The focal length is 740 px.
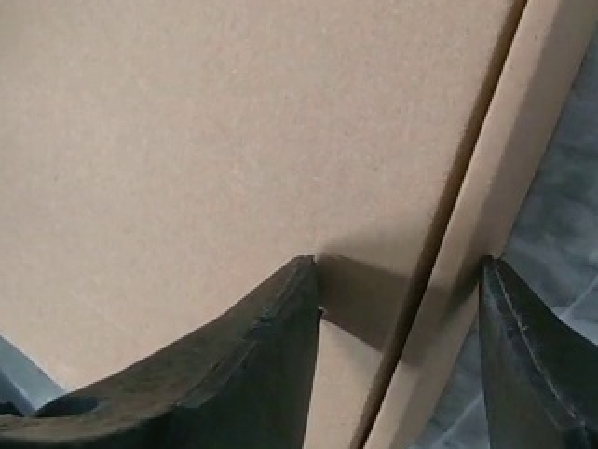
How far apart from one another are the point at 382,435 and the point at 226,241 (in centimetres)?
5.3

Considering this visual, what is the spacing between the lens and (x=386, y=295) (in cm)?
13.9

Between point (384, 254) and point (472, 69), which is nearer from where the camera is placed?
point (472, 69)

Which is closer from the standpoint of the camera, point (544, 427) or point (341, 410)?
point (544, 427)

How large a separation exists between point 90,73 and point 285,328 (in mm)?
93

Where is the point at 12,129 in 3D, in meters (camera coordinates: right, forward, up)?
(-0.073, 0.203, 0.025)

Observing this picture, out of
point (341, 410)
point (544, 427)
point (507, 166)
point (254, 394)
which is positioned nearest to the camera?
point (544, 427)

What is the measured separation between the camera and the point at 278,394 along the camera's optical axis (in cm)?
11.2

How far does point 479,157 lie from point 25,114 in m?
0.126

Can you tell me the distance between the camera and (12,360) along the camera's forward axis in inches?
16.03

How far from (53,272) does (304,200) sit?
91mm

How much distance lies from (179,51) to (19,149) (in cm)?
6.8

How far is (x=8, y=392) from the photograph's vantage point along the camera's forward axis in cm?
42.5

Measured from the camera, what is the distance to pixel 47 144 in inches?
7.69

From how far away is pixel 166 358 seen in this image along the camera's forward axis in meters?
0.097

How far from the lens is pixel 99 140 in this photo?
0.598ft

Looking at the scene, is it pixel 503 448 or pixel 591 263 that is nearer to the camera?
pixel 503 448

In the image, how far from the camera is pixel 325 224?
0.145 meters

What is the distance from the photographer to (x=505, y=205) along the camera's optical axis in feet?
0.458

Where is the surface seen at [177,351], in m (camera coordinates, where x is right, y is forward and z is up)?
(-0.015, 0.100, -0.016)

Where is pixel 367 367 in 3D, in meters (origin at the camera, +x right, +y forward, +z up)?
(0.014, 0.147, -0.028)

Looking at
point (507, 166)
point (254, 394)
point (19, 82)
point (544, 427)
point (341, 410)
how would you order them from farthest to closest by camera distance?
point (19, 82) > point (341, 410) > point (507, 166) > point (254, 394) > point (544, 427)

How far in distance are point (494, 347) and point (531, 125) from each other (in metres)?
0.041
